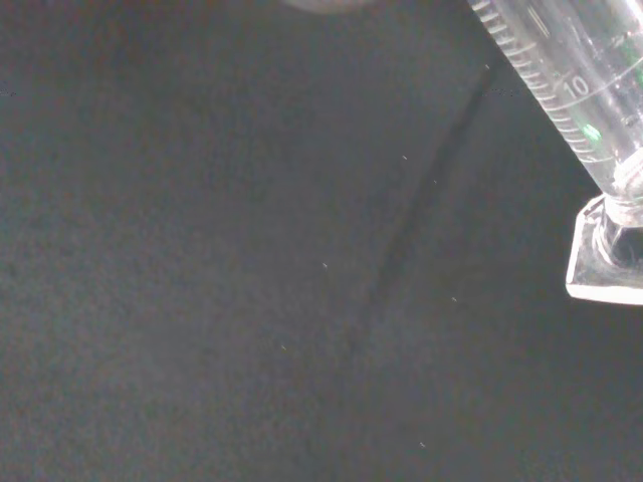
Question: Who's farther from the camera here, the surface at (514, 265) or the surface at (4, 359)?
Answer: The surface at (514, 265).

Question: Taking 500 millimetres as the threshold, is the surface at (31, 462) beyond it from the camera?
Answer: No.

Question: What distance is the surface at (324, 406) from the camera at (millimeters)?
Answer: ~304 millimetres.

Question: I'd like to know which is nearer the camera: the surface at (170, 99) or the surface at (596, 331).
Answer: The surface at (170, 99).

